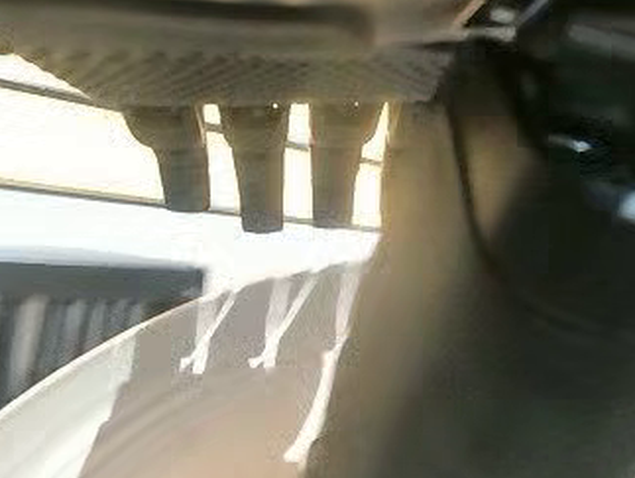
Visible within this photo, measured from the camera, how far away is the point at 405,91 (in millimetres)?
74

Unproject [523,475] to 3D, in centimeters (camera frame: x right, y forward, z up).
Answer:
(2.1, 6.0, -2.4)

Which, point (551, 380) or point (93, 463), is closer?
point (551, 380)

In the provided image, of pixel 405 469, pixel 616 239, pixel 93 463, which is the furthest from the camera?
pixel 93 463

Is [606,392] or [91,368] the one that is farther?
[91,368]

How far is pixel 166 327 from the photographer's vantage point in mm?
171

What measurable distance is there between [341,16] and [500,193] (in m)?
0.023

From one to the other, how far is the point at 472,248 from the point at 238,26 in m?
0.031

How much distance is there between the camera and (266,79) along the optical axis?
0.072m

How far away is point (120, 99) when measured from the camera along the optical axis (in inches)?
3.11

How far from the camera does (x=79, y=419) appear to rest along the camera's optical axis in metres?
0.154

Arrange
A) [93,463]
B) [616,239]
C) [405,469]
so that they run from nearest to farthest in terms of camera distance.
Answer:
[616,239], [405,469], [93,463]

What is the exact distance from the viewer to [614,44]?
0.048 meters

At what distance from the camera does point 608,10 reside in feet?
0.167

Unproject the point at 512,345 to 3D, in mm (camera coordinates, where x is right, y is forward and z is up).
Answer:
(17, 52, -9)

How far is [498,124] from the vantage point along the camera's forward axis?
0.165 ft

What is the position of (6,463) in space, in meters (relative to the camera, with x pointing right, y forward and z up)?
(-0.074, 0.143, -0.054)

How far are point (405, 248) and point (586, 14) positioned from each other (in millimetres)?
25

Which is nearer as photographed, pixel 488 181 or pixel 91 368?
pixel 488 181

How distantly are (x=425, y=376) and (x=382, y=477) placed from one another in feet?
0.055

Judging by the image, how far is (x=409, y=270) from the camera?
6.0 cm
